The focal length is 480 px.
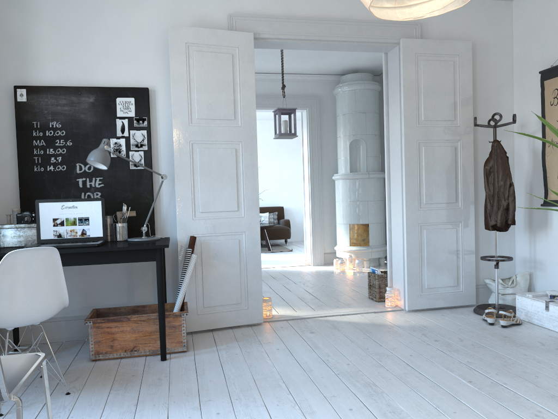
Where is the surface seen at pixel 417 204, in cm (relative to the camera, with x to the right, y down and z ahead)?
(120, -12, 418)

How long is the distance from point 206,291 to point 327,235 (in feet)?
12.3

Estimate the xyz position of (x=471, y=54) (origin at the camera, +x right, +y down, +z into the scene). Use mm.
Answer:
(1684, -1432, 4235)

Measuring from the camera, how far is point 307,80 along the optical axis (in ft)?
23.3

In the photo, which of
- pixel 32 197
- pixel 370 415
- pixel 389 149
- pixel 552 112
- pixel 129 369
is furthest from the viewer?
pixel 389 149

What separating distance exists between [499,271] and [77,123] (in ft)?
12.6

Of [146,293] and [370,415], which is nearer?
[370,415]

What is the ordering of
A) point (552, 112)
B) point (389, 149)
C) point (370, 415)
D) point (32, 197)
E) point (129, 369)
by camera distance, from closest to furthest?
point (370, 415), point (129, 369), point (32, 197), point (552, 112), point (389, 149)

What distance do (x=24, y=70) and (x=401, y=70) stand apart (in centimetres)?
299

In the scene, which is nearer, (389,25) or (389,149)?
(389,25)

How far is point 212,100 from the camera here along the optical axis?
12.3 ft

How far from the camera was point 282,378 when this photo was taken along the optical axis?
276 cm

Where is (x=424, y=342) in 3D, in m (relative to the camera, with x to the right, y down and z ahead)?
(1.01, 0.86, 3.34)

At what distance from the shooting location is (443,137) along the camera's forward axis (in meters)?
4.21

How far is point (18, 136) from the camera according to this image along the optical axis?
3.53 metres

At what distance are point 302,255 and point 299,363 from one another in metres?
5.64

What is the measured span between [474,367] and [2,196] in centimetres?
343

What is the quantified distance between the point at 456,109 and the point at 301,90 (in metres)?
3.28

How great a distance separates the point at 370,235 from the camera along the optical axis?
266 inches

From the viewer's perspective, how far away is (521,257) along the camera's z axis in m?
4.42

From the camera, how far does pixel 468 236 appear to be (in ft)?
14.1

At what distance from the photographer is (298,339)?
3.52 meters

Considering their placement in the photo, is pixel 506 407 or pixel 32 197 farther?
pixel 32 197
